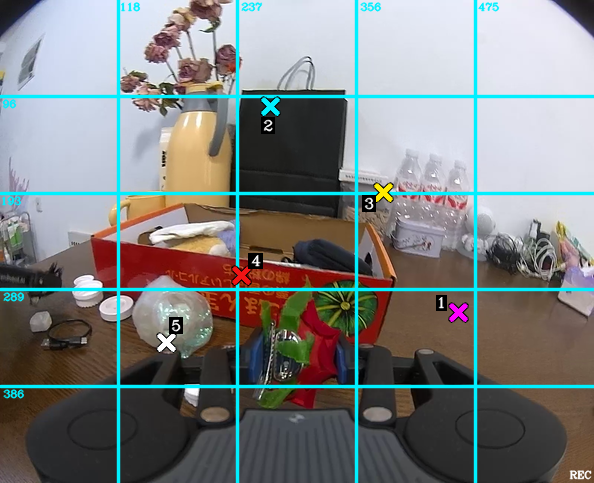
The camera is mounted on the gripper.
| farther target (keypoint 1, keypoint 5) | keypoint 1 |
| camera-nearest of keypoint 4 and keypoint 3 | keypoint 4 |
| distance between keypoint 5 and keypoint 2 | 56 centimetres |
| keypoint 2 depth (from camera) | 55 centimetres |
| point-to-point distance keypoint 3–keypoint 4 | 38 centimetres |
